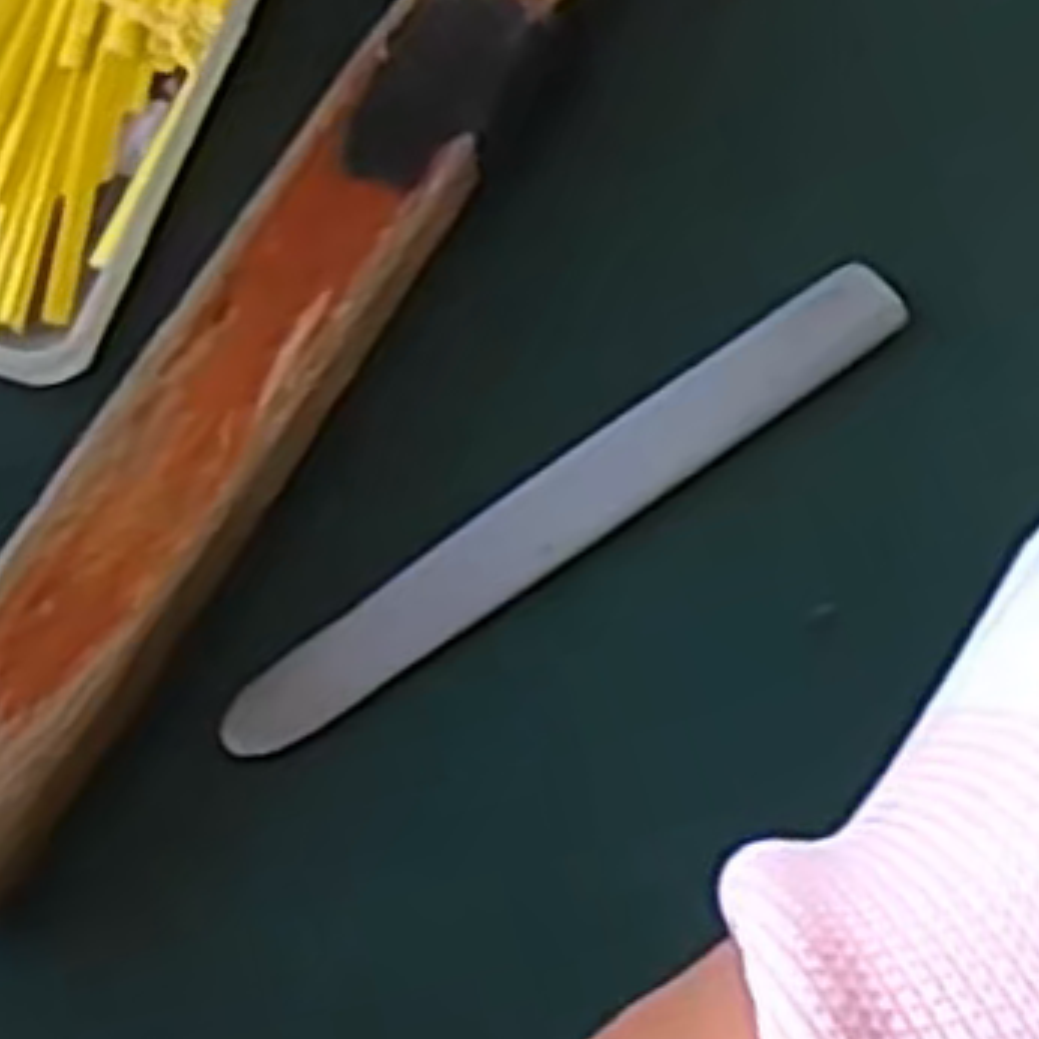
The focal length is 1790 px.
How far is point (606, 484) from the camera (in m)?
0.287
